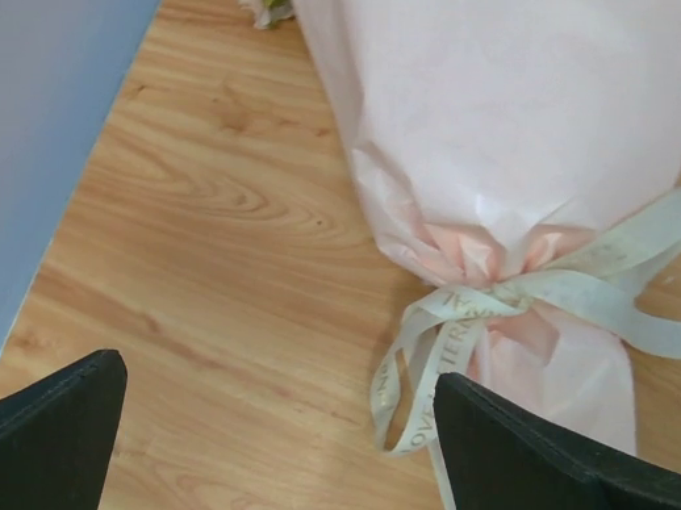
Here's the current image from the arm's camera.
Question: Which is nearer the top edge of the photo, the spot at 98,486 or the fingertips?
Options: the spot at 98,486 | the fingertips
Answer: the fingertips

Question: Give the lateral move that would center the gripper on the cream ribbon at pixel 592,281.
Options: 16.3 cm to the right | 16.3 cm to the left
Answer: 16.3 cm to the right

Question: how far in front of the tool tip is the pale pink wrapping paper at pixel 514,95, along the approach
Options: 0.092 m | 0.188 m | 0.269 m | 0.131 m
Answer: 0.188 m

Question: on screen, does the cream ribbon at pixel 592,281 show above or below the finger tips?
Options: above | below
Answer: above

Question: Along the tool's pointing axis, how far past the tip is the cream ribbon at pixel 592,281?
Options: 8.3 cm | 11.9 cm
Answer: 11.9 cm

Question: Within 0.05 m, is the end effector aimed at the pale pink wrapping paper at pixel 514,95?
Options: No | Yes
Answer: No

